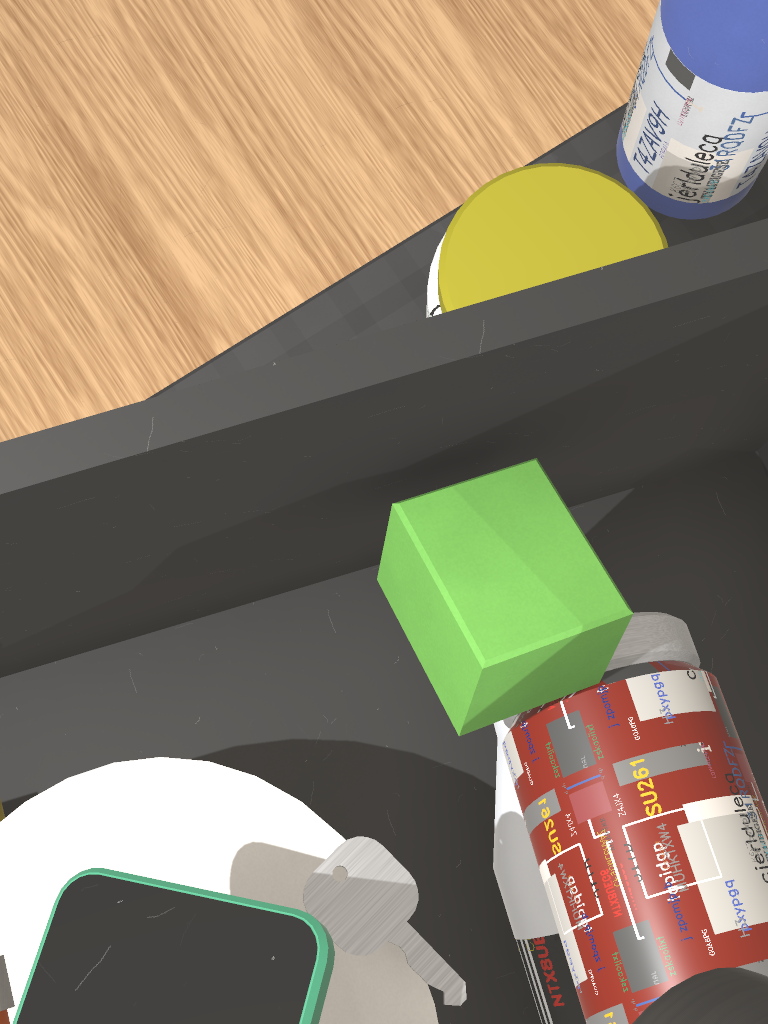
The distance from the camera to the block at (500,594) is 0.361 m.
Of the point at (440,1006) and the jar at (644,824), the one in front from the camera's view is the jar at (644,824).
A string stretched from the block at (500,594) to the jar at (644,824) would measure 0.074 m.
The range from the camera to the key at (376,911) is 0.371 m.
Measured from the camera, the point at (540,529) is 0.373 m away.
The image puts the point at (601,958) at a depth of 0.374 m.
